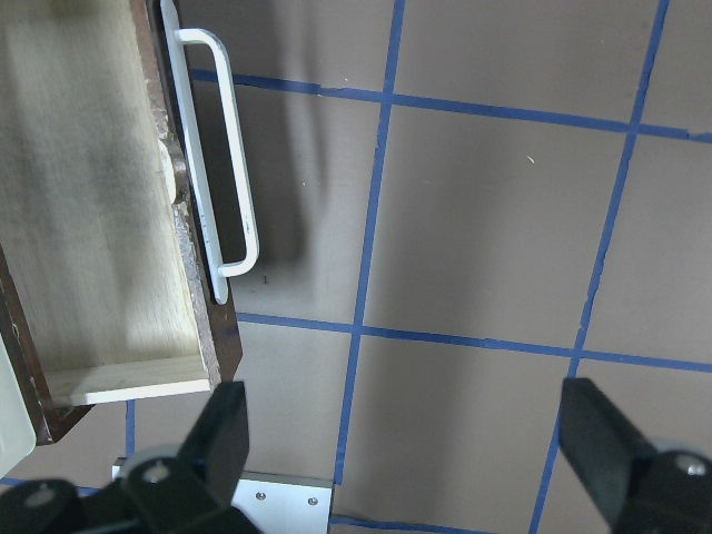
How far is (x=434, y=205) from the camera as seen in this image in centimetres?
51.5

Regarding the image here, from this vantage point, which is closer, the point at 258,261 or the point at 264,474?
the point at 258,261

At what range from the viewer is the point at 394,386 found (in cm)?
56.6

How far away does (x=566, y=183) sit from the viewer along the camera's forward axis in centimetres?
51.0

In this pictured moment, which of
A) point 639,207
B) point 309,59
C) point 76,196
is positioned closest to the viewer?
point 76,196

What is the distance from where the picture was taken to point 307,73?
48.2cm

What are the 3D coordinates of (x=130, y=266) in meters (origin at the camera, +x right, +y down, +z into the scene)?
(-0.184, 0.001, 0.408)

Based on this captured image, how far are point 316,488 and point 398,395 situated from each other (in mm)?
142

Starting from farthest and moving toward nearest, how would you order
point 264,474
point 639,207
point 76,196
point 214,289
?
point 264,474, point 639,207, point 76,196, point 214,289

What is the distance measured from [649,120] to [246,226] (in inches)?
15.41

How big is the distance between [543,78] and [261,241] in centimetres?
31.1

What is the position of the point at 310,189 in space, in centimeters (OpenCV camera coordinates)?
(-5.3, -7.4, 51.0)

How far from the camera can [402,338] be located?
1.811ft

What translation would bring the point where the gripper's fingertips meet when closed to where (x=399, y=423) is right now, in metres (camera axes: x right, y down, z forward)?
(0.027, 0.137, 0.419)

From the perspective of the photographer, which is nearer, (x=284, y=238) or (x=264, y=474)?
(x=284, y=238)

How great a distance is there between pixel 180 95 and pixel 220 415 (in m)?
0.261

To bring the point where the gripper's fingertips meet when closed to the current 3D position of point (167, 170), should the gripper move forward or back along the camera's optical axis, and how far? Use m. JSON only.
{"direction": "forward", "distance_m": 0.171}

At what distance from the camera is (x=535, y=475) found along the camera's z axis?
1.960 feet

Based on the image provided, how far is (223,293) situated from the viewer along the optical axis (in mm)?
373

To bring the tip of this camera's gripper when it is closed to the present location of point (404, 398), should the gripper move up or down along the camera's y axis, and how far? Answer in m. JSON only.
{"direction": "down", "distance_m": 0.108}

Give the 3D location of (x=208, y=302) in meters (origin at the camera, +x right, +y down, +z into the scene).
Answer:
(-0.106, 0.025, 0.353)

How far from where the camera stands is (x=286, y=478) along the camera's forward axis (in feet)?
1.938

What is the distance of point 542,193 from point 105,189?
390mm

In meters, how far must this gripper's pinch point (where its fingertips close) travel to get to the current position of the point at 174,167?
0.235

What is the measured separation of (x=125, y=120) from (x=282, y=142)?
15.0 centimetres

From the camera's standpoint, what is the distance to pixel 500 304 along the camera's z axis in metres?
0.543

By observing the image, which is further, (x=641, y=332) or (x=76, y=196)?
(x=641, y=332)
